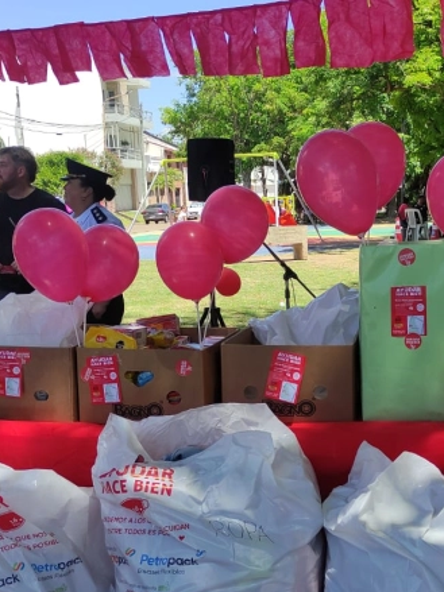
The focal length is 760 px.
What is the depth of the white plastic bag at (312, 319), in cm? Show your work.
Endpoints: (248, 323), (359, 321)
True size ≈ 38.4 cm
Size in the image = √((359 - 248)² + (323 - 321)²) = 111 px
Depth = focal length · true size / size in the image = 760 · 38.4 / 111 = 262.9 cm
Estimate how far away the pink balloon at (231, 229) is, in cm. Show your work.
Endpoints: (218, 188), (255, 252)
True size ≈ 25.7 cm
Size in the image = √((255 - 218)² + (252 - 188)²) = 74 px
Depth = focal length · true size / size in the image = 760 · 25.7 / 74 = 263.9 cm
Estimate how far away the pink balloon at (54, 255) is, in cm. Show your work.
Endpoints: (50, 208), (50, 299)
True size ≈ 29.2 cm
Size in the image = 299 - 208 = 91 px
Depth = focal length · true size / size in the image = 760 · 29.2 / 91 = 243.9 cm
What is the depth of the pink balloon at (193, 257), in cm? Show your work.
Endpoints: (195, 221), (195, 303)
True size ≈ 27.7 cm
Size in the image = 303 - 221 = 82 px
Depth = focal length · true size / size in the image = 760 · 27.7 / 82 = 256.7 cm
